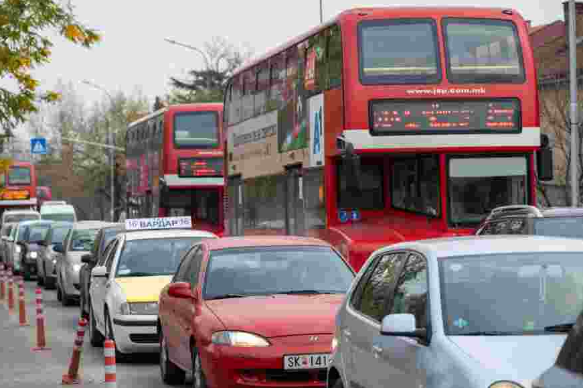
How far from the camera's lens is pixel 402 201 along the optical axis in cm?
1910

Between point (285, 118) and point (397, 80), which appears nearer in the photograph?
point (397, 80)

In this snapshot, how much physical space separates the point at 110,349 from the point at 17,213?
51.9 metres

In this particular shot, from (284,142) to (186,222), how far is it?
2.09m

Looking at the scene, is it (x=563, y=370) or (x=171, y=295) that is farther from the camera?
(x=171, y=295)

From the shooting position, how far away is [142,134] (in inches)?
1548

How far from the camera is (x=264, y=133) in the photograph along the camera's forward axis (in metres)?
23.6

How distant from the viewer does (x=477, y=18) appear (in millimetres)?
18754

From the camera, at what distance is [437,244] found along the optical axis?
790 centimetres

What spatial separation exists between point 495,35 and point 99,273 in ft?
20.9

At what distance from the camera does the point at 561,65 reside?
5487 cm

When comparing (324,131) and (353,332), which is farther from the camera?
(324,131)

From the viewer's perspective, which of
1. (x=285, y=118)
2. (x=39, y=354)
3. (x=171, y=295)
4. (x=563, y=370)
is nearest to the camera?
(x=563, y=370)

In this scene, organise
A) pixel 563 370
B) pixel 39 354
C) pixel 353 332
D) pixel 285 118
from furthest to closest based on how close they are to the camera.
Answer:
pixel 285 118
pixel 39 354
pixel 353 332
pixel 563 370

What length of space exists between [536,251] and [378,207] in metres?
11.8

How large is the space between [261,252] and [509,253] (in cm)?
565

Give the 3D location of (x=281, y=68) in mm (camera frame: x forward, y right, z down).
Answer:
(22447, -166, -2083)

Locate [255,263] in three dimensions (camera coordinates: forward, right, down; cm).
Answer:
(1288, -34, 66)

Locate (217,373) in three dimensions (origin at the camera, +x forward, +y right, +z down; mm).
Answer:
(11304, -620, 1497)

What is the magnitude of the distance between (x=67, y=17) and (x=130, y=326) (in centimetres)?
933

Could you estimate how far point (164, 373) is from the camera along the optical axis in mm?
13808

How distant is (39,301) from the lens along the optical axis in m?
18.3

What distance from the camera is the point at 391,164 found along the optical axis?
62.9ft
